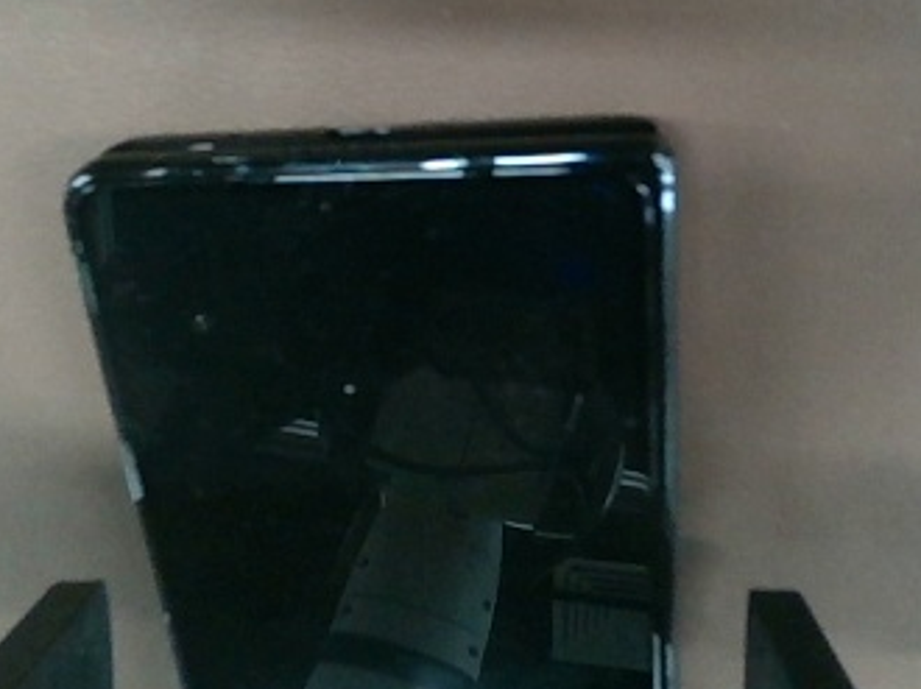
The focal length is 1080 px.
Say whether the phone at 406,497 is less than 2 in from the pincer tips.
yes
